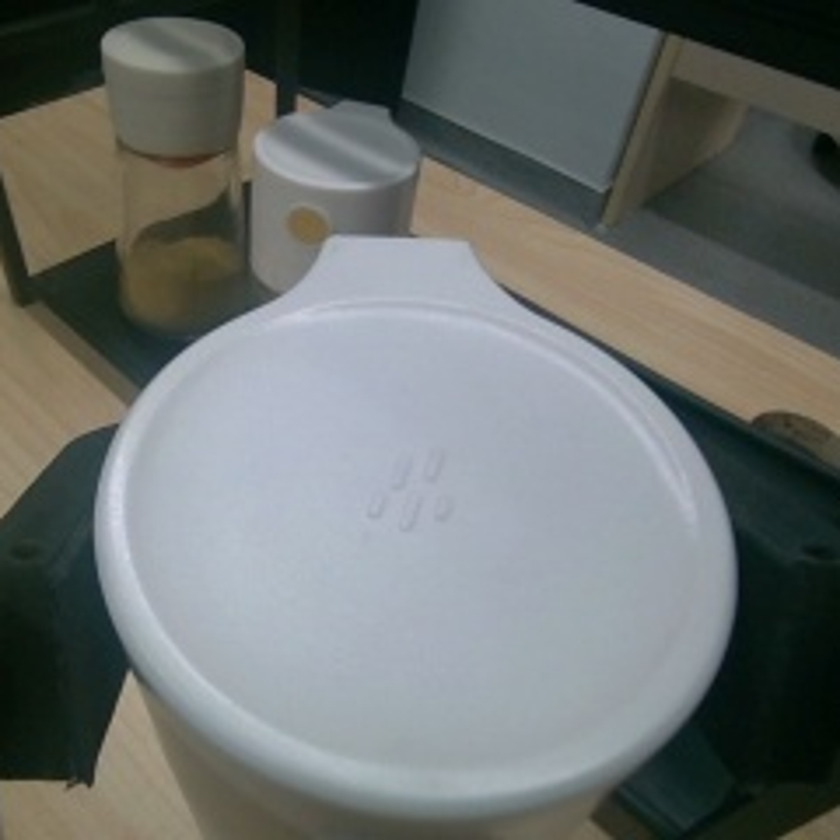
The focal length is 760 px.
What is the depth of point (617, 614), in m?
0.071
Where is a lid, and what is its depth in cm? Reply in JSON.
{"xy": [418, 526], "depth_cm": 7.6}
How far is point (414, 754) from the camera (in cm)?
6.3
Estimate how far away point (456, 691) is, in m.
0.066
